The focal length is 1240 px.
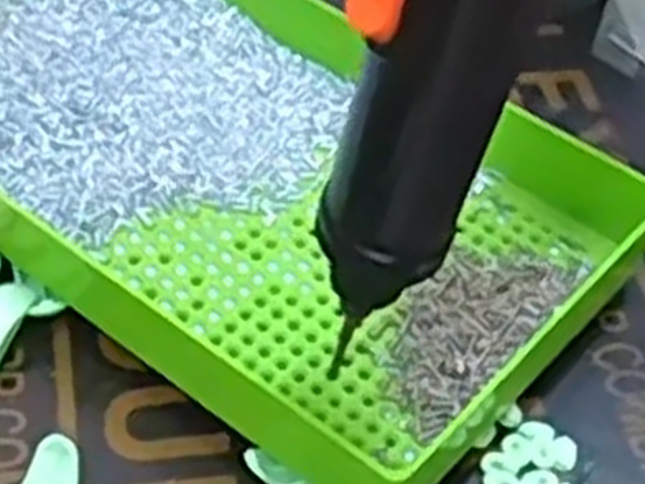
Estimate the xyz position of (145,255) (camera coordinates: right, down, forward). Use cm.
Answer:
(-5.8, 0.5, 40.2)

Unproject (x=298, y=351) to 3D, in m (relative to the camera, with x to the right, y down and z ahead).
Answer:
(-0.007, 0.034, 0.379)

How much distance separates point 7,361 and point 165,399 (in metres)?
0.052

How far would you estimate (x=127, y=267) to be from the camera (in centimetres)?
39.8

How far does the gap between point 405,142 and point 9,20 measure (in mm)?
219

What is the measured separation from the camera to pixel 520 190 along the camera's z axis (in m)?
0.432

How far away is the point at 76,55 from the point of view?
0.445 metres

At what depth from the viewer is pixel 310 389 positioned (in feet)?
1.214

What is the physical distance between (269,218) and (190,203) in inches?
1.07

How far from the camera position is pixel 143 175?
41.9cm

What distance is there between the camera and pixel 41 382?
379 millimetres

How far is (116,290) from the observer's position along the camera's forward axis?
360 mm

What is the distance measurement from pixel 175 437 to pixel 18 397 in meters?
0.051

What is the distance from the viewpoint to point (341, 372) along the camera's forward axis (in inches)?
14.71

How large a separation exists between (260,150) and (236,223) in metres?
0.033

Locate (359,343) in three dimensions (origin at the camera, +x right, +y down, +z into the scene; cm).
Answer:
(1.1, 3.1, 38.2)

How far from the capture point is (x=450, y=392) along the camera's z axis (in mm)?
365

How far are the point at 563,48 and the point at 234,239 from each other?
17.6cm
